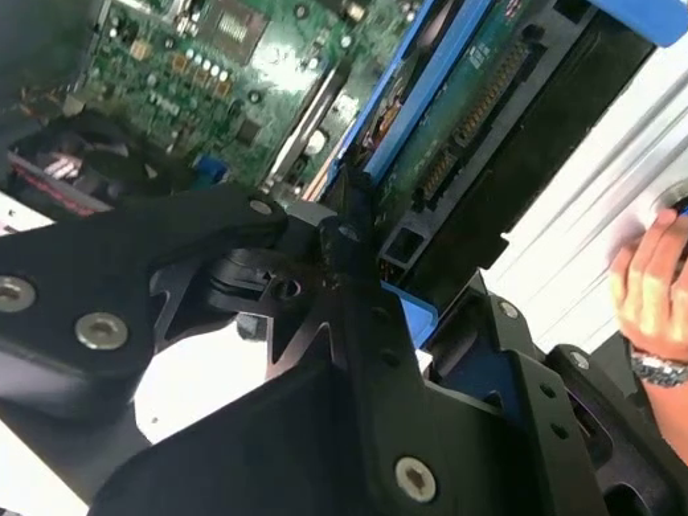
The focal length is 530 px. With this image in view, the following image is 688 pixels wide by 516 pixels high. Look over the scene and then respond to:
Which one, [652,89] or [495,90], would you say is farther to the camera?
[652,89]

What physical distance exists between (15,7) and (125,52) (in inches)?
4.13

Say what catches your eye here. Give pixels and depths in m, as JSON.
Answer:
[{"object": "disk", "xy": [502, 94], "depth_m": 0.106}]

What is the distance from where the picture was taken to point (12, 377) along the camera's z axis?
0.207 feet

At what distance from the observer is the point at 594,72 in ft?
0.328

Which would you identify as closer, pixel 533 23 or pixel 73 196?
pixel 533 23

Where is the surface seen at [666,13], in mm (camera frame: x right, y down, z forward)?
(57, -44, 90)

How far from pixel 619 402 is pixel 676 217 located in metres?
0.381

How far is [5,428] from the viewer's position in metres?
0.063

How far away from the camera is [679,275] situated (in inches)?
15.77

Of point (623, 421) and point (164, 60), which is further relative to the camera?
point (164, 60)

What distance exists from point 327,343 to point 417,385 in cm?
1.9

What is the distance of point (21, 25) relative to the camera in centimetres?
32.6

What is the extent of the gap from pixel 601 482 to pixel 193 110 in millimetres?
408

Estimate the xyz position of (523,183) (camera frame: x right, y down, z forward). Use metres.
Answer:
(0.039, -0.016, 0.113)

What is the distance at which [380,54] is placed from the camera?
1.276ft

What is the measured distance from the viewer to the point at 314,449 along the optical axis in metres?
0.070

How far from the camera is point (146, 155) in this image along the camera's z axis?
0.386m
